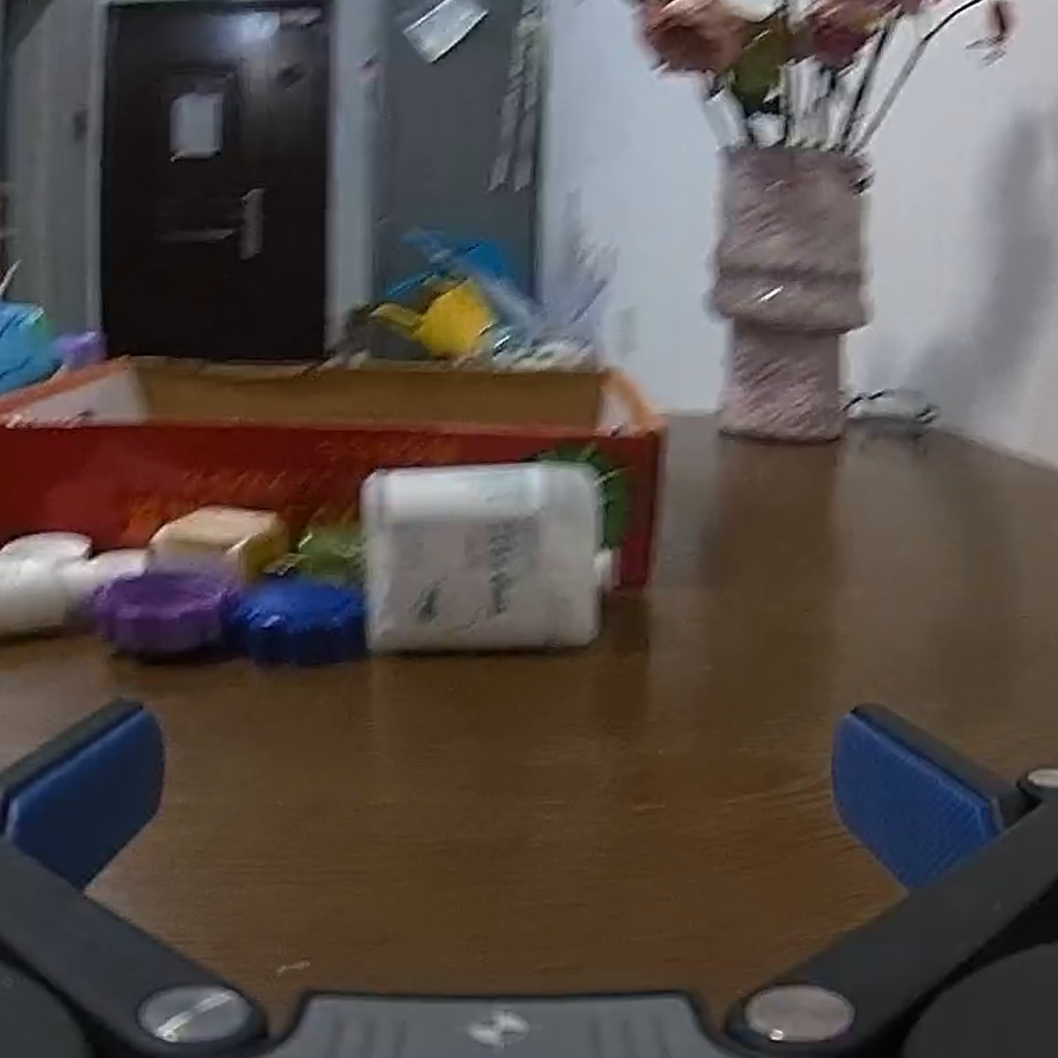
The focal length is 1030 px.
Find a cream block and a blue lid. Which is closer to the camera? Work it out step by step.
Cream block: pixel (219, 533), depth ~ 41.4 cm
Blue lid: pixel (299, 621), depth ~ 36.2 cm
Compare the depths: 36.2 < 41.4
Closer: blue lid
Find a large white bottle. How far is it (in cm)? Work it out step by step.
Pixel: (479, 565)
Opposite edges: (361, 563), (603, 553)
Span in the image = sqrt((603 - 361)**2 + (563 - 553)**2) = 242 px
Real span ~ 8.7 cm
Distance from the camera = focal length * real span / span in the image = 1030 * 8.7 / 242 = 37.0 cm
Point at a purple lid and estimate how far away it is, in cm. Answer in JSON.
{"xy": [161, 614], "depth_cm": 35.2}
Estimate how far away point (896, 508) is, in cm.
60.6
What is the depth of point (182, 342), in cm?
502.3
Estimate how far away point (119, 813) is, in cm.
11.1
